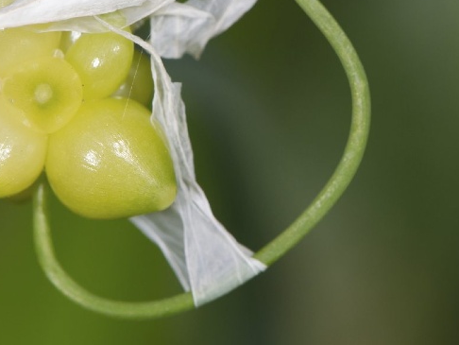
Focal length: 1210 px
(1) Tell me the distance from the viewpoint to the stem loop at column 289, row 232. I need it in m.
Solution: Around 0.046 metres.
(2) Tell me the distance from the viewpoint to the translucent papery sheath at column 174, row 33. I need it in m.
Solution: Around 0.050 metres.
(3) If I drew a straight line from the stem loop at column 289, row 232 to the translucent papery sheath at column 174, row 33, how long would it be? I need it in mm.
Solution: Around 10 millimetres.
